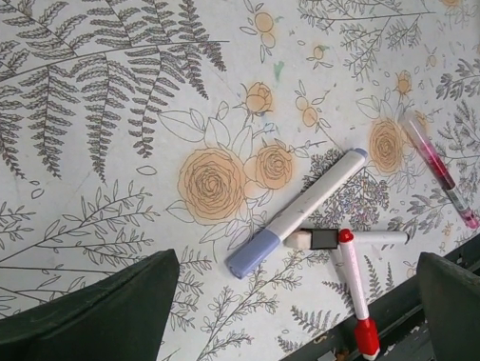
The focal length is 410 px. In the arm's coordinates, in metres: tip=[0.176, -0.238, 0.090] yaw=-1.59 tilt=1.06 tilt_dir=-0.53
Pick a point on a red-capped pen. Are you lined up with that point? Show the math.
Red-capped pen: pixel (368, 341)
Where the gripper would land if lowered straight down: (194, 245)
Offset right in the image ≈ 0.131 m
Offset up in the image ≈ -0.076 m
Image right, in the arm's axes = (cos(yaw), sin(yaw)) = (cos(-1.59), sin(-1.59)) = (-0.019, -1.000)
Image up, in the arm's axes = (-sin(yaw), cos(yaw)) = (1.000, -0.019)
Move = offset right * image right + offset up * image up = 0.131 * (-0.019, -1.000) + (-0.076) * (1.000, -0.019) = (-0.078, -0.130) m
Goal = tip + move = (0.176, -0.238) + (-0.078, -0.130) = (0.098, -0.368) m
Length of the move = sqrt((-0.078)^2 + (-0.130)^2) = 0.152 m
Lined up (within 0.02 m)? 0.152 >= 0.02, so no
